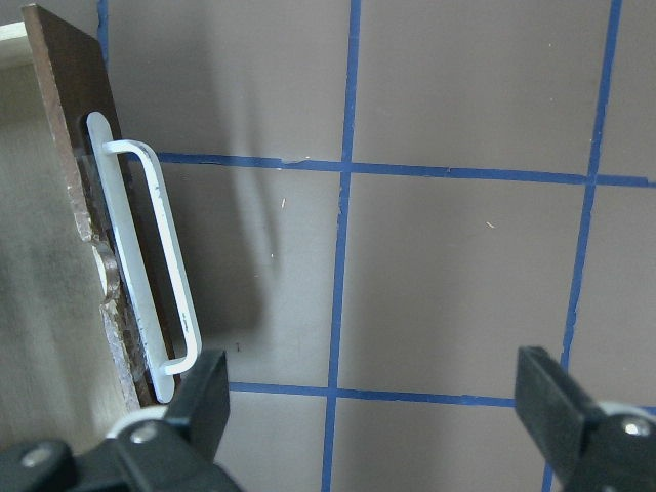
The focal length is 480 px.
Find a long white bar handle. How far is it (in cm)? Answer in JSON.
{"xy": [162, 368], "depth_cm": 33.8}
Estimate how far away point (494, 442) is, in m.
0.508
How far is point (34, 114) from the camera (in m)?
0.388
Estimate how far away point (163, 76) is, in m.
0.454
